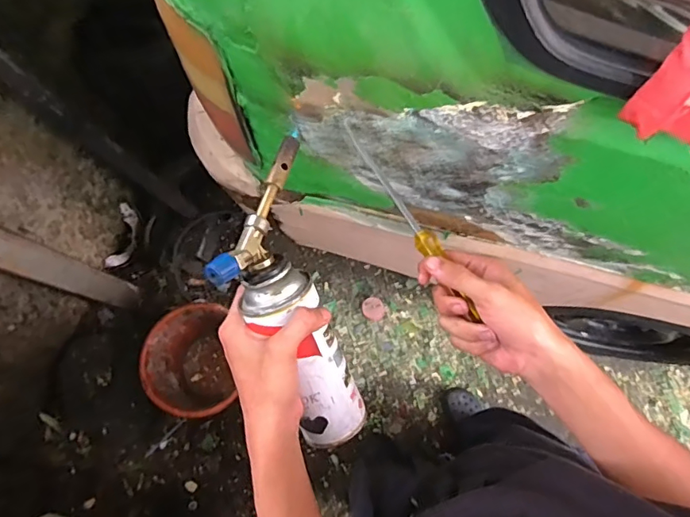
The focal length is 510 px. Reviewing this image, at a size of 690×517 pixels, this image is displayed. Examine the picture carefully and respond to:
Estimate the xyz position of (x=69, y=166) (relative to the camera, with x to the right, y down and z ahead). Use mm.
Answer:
(-666, -223, 1282)

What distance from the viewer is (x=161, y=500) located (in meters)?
1.384

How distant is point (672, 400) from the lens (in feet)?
4.459

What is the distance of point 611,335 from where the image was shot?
4.049 feet

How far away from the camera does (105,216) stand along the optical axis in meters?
1.437

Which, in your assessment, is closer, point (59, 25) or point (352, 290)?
point (59, 25)

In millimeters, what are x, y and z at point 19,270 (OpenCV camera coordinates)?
(-663, 25, 1086)

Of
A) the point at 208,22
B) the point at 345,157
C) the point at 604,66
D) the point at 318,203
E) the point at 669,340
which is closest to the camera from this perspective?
the point at 604,66

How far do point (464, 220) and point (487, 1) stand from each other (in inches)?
13.79

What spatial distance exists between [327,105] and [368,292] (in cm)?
107.2

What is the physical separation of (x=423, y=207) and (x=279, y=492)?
1.204ft

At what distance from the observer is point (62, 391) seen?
1399 millimetres

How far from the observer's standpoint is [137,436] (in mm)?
1346

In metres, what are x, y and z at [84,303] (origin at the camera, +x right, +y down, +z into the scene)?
(-0.704, 0.122, 1.430)

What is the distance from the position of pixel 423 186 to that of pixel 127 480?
1259 mm

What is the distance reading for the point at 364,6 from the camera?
0.339m

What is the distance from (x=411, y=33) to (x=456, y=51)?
3.5cm

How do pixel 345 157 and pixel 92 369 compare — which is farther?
pixel 92 369

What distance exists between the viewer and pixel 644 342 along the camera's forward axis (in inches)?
46.82

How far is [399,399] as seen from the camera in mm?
1414

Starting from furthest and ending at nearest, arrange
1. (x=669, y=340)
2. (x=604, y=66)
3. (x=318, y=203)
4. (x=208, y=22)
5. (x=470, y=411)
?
(x=470, y=411) → (x=669, y=340) → (x=318, y=203) → (x=208, y=22) → (x=604, y=66)

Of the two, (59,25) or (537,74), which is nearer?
(537,74)

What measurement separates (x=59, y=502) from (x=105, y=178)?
0.837 meters
